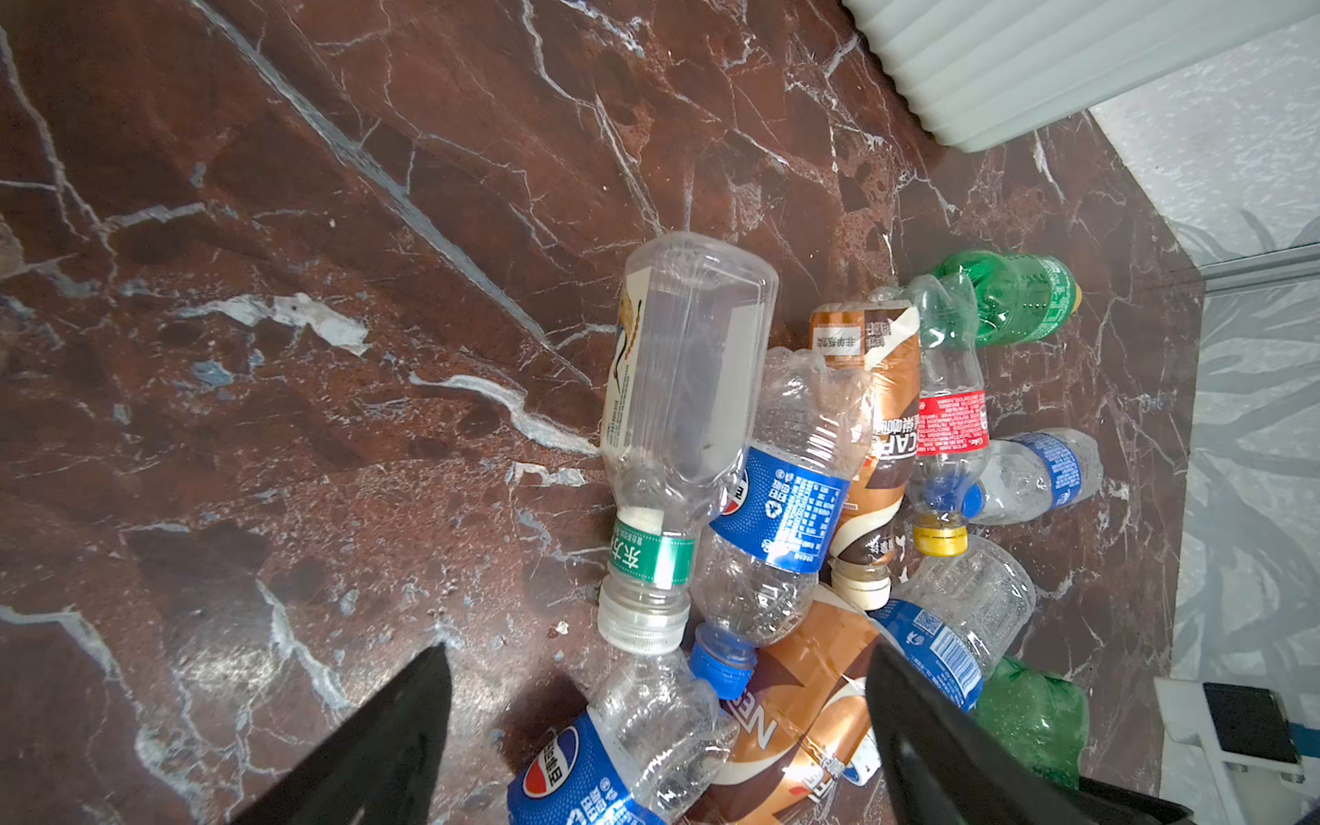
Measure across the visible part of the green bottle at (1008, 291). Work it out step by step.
Actual size ≈ 5.6 cm
Opposite edges: (1004, 255), (1015, 342)
Size in pixels = √((1015 − 1004)² + (342 − 255)²) = 88 px
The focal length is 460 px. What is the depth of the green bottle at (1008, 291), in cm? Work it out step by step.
Depth = focal length × actual size / size in pixels = 460 × 5.6 / 88 = 29.3 cm
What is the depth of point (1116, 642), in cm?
48.4
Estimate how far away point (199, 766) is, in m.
0.158
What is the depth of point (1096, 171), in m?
0.486
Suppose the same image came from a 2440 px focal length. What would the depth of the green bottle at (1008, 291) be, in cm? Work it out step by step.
Depth = focal length × actual size / size in pixels = 2440 × 5.6 / 88 = 155.3 cm
